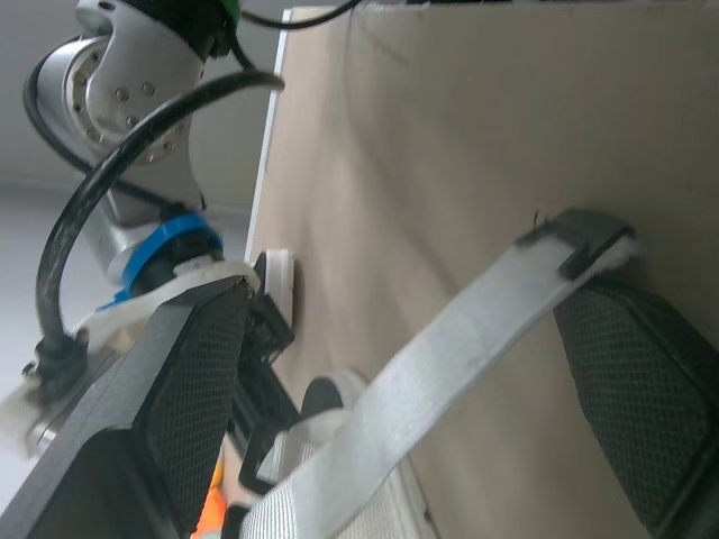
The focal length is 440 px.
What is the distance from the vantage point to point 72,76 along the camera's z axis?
0.677ft

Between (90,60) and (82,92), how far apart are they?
1.6 centimetres

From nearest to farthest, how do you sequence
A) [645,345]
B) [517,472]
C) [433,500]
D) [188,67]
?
1. [645,345]
2. [517,472]
3. [433,500]
4. [188,67]

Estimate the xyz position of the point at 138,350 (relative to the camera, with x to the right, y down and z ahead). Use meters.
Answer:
(-0.034, 0.013, 0.068)

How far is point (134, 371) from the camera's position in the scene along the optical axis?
0.064 metres

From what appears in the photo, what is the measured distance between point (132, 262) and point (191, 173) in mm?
61

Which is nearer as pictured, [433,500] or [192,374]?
[192,374]

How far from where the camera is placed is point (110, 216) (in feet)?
0.767

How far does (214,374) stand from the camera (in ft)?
0.255

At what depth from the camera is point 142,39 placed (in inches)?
8.59

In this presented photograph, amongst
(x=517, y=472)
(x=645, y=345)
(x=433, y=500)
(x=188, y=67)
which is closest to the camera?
(x=645, y=345)

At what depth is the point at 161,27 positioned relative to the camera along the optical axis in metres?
0.223

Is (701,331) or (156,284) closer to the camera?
(701,331)

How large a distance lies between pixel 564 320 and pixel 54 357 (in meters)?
0.170

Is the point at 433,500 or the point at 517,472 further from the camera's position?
the point at 433,500

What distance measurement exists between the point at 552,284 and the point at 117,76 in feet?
0.737

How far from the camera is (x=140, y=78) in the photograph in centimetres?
22.2

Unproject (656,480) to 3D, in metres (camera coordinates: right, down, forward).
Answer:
(0.045, 0.032, 0.066)

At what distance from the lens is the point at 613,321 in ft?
0.244

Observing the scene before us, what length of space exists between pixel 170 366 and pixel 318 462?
0.248ft

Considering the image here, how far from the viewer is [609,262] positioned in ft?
0.273

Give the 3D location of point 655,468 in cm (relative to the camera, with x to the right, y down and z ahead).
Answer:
(4.5, 3.1, 6.6)
